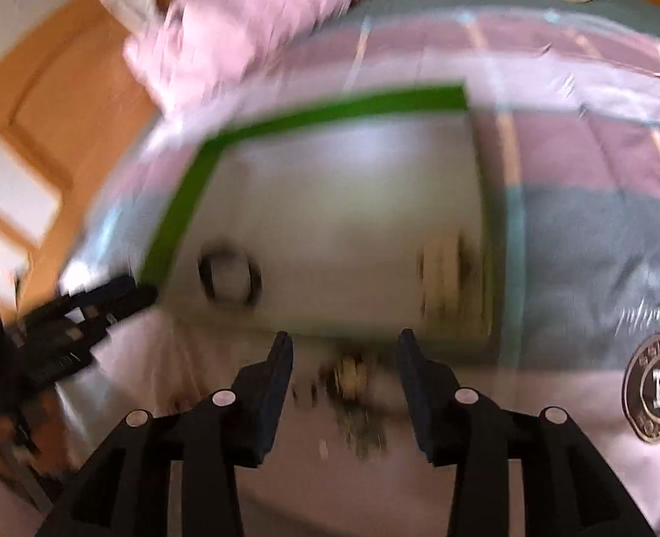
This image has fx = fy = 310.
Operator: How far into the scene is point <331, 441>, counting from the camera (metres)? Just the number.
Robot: 0.195
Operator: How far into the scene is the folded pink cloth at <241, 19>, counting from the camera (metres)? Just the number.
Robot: 0.476
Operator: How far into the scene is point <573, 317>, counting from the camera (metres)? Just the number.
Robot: 0.166
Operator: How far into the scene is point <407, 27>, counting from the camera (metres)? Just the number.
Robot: 0.433
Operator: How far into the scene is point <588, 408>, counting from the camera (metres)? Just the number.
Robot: 0.135
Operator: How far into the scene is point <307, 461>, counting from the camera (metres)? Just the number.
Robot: 0.193
